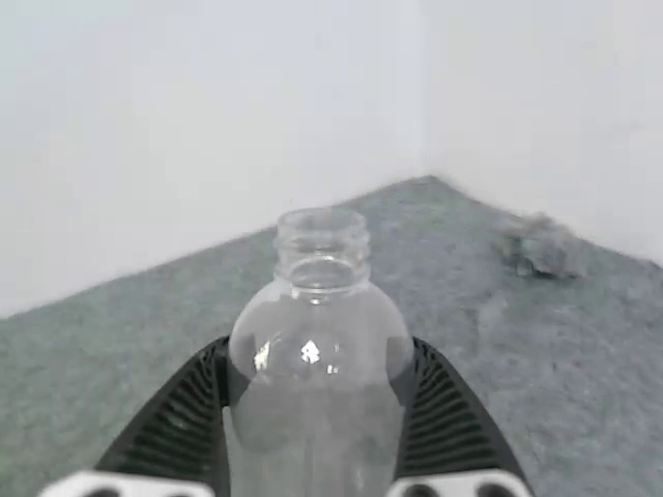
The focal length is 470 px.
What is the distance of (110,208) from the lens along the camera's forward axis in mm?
477

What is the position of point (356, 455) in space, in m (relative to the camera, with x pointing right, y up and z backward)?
(0.004, -0.048, -0.109)

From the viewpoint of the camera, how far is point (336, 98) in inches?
21.99

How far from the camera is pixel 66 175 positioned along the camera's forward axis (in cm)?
44.5

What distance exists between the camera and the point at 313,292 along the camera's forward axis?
107 millimetres

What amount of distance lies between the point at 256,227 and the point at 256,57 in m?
0.192

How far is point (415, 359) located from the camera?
0.117 meters

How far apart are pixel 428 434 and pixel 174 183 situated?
1.520ft

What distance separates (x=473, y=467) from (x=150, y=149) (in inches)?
18.48

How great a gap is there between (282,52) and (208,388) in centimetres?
46.9

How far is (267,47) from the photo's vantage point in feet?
1.624

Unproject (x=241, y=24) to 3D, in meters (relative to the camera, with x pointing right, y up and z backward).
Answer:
(-0.100, 0.227, -0.473)

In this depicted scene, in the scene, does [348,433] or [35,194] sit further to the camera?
[35,194]

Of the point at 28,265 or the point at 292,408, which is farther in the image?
the point at 28,265

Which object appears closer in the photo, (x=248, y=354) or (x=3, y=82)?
(x=248, y=354)

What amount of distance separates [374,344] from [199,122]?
0.440m

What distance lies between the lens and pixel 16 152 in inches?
16.39

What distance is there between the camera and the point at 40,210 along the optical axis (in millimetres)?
445

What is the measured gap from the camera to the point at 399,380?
109 millimetres

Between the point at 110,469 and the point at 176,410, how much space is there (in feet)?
0.059

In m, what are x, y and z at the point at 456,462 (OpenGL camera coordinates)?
(0.021, -0.038, -0.085)
